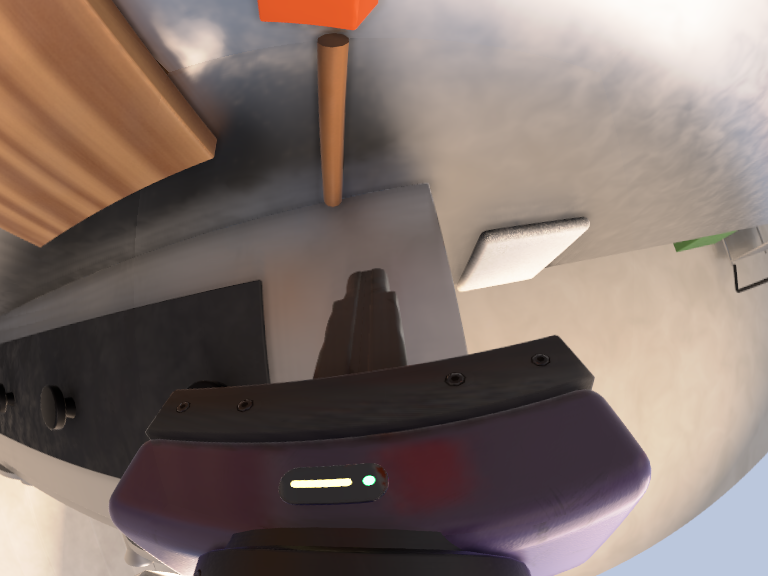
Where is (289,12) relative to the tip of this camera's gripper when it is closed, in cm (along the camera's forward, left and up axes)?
(-8.3, 3.5, 12.6)

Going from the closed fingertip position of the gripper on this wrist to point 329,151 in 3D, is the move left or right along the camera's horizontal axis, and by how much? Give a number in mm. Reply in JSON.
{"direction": "left", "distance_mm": 37}

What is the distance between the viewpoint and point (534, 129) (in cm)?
26.6

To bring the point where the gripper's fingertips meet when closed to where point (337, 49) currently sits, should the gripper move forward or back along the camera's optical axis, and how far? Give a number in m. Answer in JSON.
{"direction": "back", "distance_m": 0.035}

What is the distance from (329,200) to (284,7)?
22.1cm

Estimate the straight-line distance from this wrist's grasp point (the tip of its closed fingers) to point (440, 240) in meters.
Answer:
0.162

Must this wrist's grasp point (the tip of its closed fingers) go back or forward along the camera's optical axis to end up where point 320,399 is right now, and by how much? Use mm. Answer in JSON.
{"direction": "back", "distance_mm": 117}

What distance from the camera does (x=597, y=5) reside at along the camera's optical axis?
12.3 cm

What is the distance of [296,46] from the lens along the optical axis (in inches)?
6.20

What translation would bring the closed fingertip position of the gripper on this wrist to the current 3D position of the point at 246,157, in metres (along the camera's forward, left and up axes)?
(0.066, 0.115, 0.118)

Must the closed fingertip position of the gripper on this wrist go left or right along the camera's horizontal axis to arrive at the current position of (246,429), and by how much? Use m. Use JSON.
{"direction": "left", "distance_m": 0.023}

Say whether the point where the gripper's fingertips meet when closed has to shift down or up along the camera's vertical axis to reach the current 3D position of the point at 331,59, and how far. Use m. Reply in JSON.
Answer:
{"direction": "up", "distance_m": 0.138}

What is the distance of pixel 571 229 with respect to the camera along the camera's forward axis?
0.484 m

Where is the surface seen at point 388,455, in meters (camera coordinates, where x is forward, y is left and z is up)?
(0.050, -0.001, -0.029)

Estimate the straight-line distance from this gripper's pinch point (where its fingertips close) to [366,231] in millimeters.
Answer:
161

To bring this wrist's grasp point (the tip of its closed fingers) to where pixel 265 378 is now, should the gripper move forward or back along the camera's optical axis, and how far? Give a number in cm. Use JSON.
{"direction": "forward", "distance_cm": 11.4}

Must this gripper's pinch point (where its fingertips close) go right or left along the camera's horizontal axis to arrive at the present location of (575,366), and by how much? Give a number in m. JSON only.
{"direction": "right", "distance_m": 0.051}

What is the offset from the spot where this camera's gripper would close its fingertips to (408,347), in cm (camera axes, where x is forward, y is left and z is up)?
(11.4, -3.1, -5.6)
